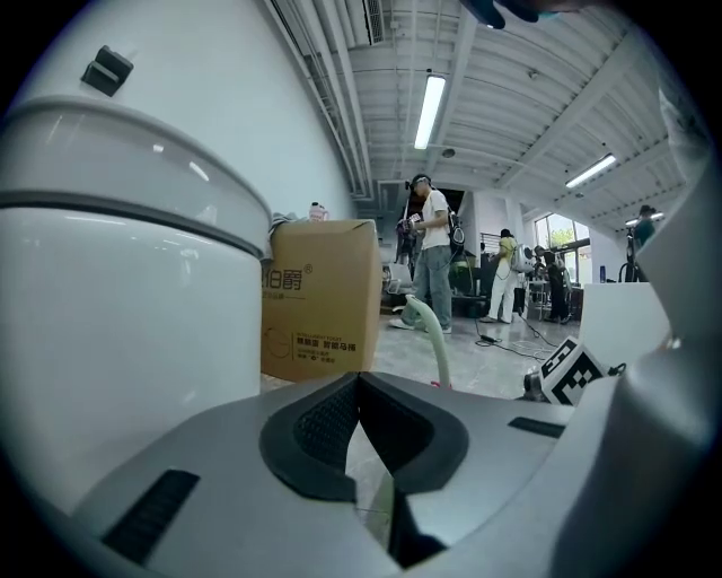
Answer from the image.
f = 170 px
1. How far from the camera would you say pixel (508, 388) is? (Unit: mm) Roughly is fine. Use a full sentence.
The camera sees pixel (508, 388) at a depth of 576 mm.
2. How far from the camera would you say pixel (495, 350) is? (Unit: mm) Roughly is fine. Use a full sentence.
The camera sees pixel (495, 350) at a depth of 1096 mm.
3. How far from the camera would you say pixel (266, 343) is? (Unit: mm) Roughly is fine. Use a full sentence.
The camera sees pixel (266, 343) at a depth of 629 mm.
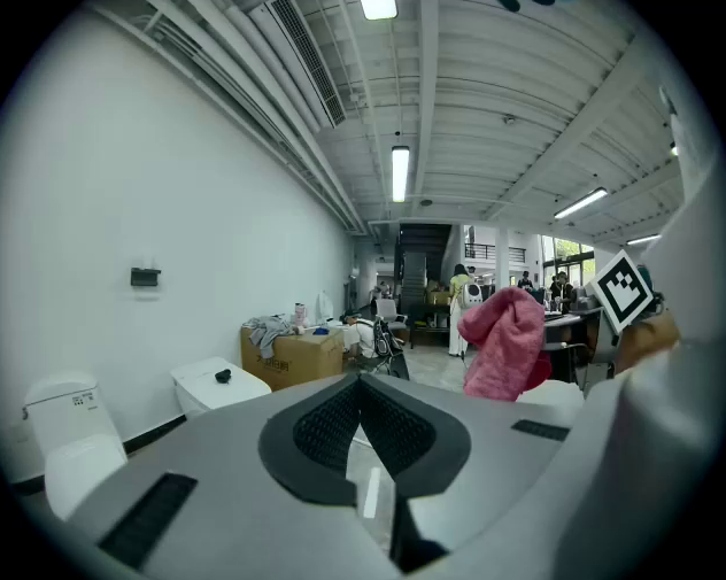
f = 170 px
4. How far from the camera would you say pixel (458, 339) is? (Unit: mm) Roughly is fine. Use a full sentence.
The camera sees pixel (458, 339) at a depth of 2701 mm.
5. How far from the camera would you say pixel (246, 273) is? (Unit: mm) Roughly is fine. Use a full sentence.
The camera sees pixel (246, 273) at a depth of 1439 mm.
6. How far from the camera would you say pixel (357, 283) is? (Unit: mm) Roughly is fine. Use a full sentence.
The camera sees pixel (357, 283) at a depth of 5120 mm.
